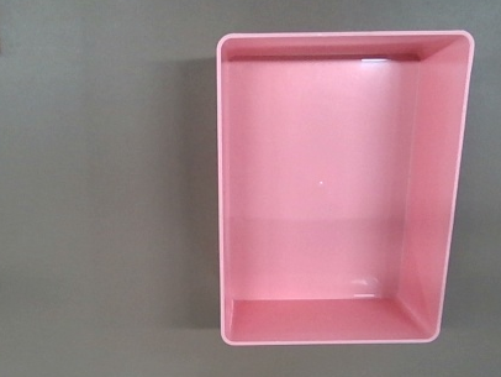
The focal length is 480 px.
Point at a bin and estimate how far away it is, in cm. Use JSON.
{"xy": [344, 186], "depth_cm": 57.5}
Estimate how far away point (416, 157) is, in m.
0.557
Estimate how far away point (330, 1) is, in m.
0.520
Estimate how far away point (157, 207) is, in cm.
58.7
